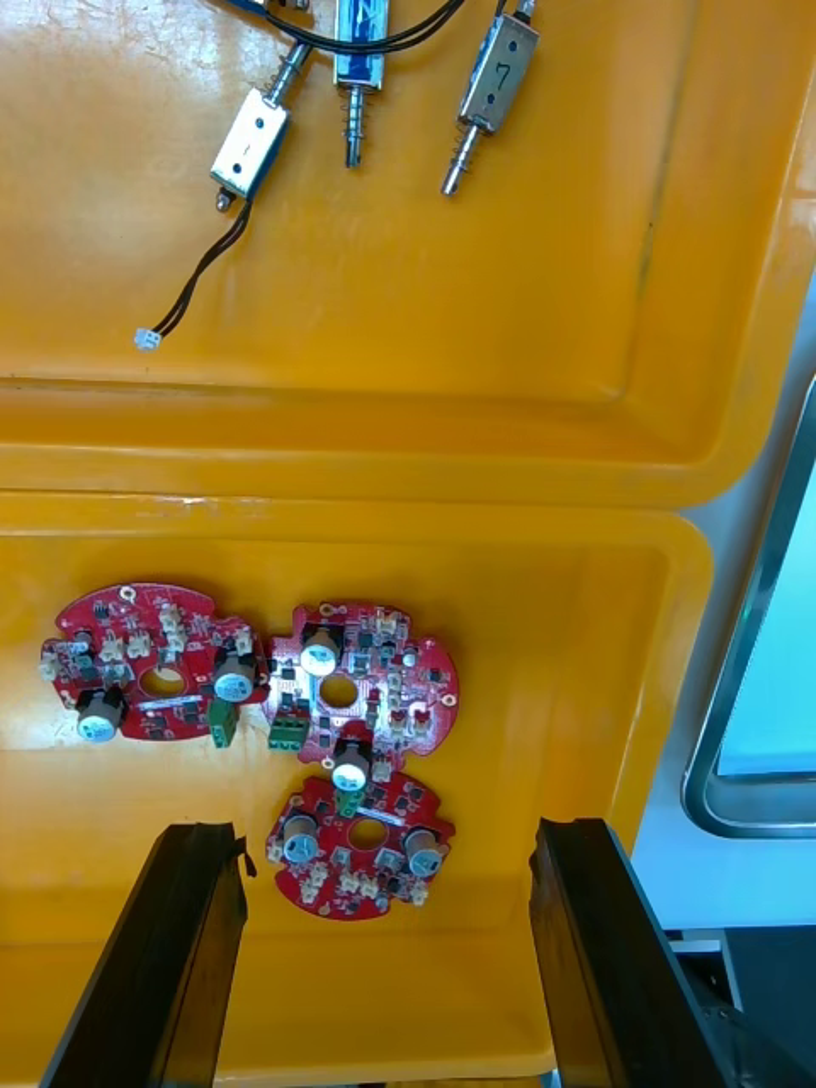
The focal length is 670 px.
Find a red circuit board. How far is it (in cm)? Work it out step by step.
Pixel: (340, 878)
Edge pixels: (267, 851), (447, 844)
Span in pixels = sqrt((447 - 267)^2 + (851 - 844)^2) = 180 px
True span: about 9.1 cm
Distance = focal length * true span / span in pixels = 670 * 9.1 / 180 = 33.9 cm
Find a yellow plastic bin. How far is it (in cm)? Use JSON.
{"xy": [570, 663], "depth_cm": 30.5}
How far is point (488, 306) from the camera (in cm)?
24.9
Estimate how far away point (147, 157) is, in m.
0.22
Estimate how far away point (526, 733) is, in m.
0.33
